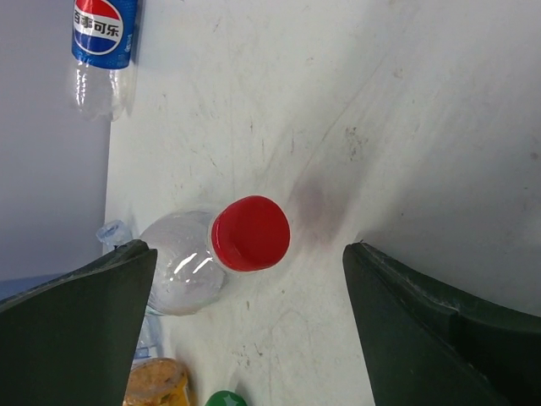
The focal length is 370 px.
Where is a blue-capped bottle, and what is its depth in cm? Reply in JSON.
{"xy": [106, 19], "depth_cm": 32.7}
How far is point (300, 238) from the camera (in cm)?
18.2
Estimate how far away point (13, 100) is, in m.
0.424
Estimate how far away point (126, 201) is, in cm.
46.9
